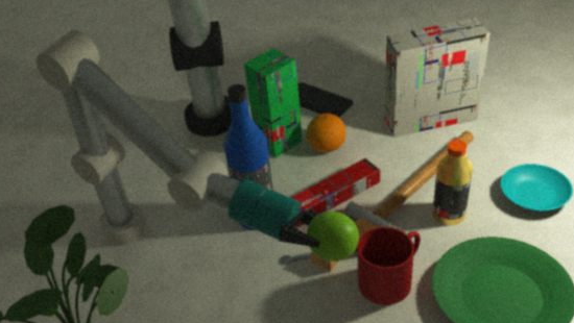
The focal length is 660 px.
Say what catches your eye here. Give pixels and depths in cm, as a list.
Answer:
- mug [386, 253]: 115.0 cm
- bowl [536, 187]: 127.7 cm
- plate [504, 291]: 110.8 cm
- phone [323, 100]: 152.3 cm

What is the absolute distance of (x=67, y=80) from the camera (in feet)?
3.22

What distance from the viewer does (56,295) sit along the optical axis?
0.76m

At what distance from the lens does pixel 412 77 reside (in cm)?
132.8

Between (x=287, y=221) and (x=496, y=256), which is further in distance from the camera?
(x=496, y=256)

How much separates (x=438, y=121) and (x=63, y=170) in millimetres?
815

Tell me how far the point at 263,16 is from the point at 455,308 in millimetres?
1051

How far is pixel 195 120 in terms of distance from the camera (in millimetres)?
1466

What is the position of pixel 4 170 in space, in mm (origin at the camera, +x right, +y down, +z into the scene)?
(-638, 19, 1448)

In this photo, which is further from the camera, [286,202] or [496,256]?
[496,256]

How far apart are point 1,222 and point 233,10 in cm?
90.0

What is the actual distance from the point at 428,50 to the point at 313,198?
1.165 feet

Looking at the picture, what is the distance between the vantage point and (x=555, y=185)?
1.27 meters

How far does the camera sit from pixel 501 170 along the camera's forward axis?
132.2 cm

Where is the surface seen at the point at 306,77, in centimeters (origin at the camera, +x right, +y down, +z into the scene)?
(4.5, -20.1, 161.0)

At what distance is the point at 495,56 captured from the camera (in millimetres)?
1603

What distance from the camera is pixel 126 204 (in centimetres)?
122.7

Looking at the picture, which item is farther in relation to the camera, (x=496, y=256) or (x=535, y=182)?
(x=535, y=182)
